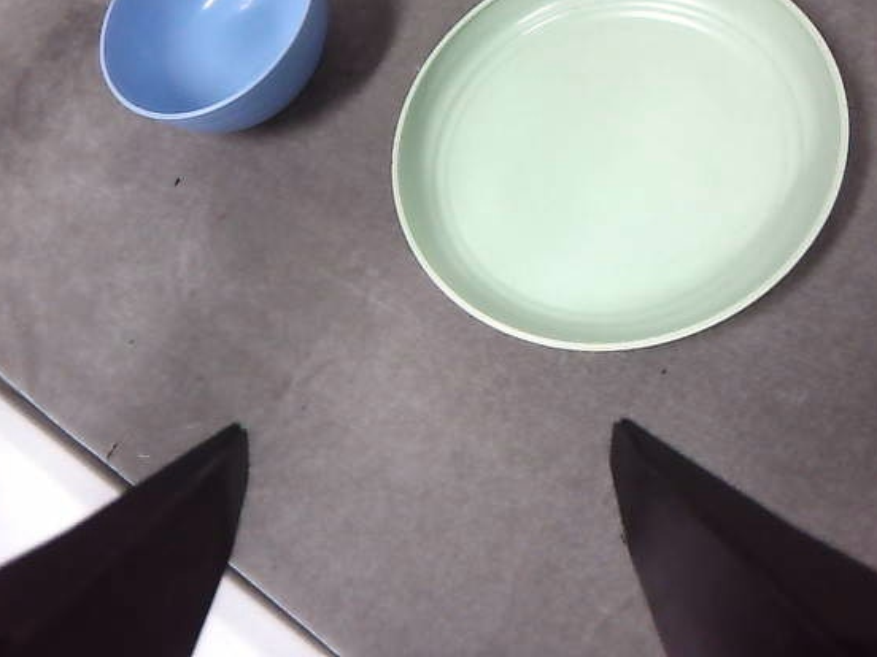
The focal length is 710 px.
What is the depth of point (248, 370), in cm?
38.1
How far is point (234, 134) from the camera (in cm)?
43.5
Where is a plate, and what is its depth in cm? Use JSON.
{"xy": [620, 148], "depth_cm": 34.7}
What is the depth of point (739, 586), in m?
0.081
